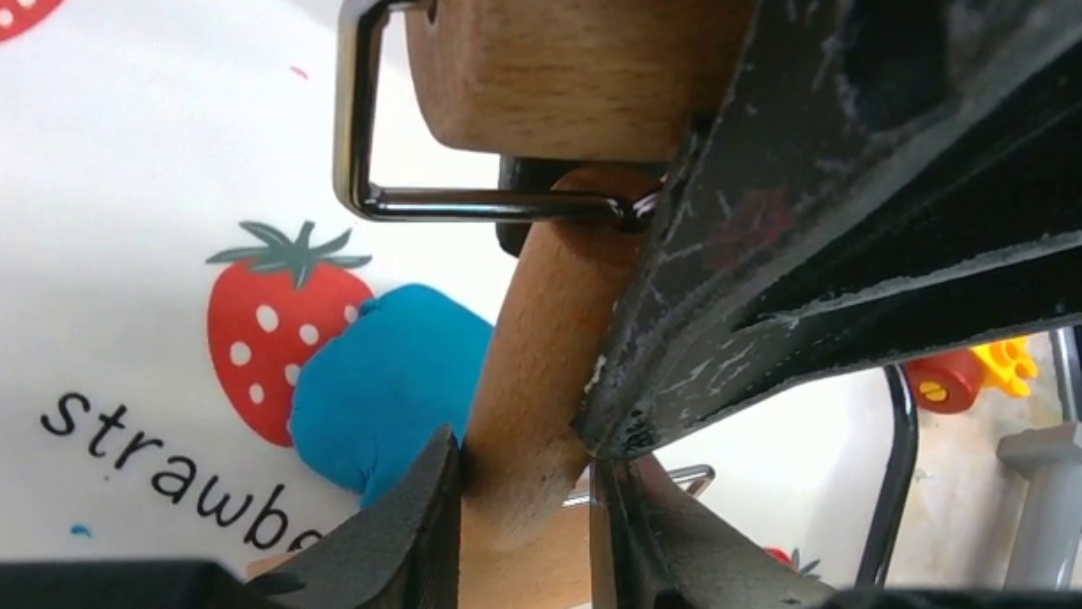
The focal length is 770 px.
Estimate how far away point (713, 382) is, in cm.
9.3
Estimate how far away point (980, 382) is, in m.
0.28
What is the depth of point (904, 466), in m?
0.26
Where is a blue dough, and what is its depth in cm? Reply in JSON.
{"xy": [387, 382], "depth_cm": 21.4}
